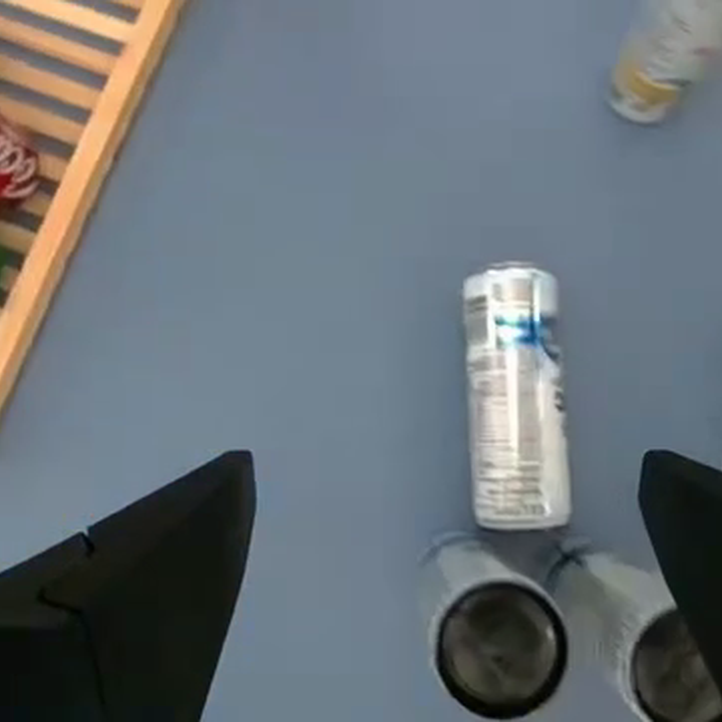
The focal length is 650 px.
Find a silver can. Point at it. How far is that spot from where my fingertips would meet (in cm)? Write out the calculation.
Where the fingertips would meet: at (448, 481), depth ~ 11.0 cm
Silver can: at (496, 630), depth ~ 26.0 cm
Forward = object depth - fingertip depth = 26.0 - 11.0 = 15.0 cm
Right of the fingertips ~ 3.3 cm
Down from the fingertips ~ 8.7 cm
Total distance = sqrt(forward**2 + right**2 + down**2) = sqrt(15.0**2 + 3.3**2 + 8.7**2) = 17.7 cm
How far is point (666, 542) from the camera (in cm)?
9.9
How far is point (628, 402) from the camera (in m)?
0.428
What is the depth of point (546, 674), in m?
0.258
